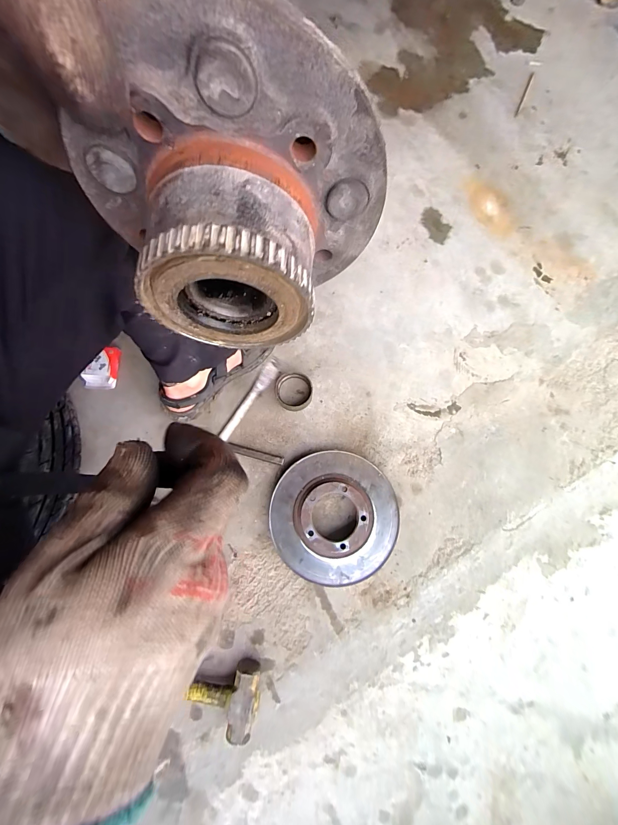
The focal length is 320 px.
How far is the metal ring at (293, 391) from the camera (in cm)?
66.5
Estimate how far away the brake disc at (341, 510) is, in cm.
61.6
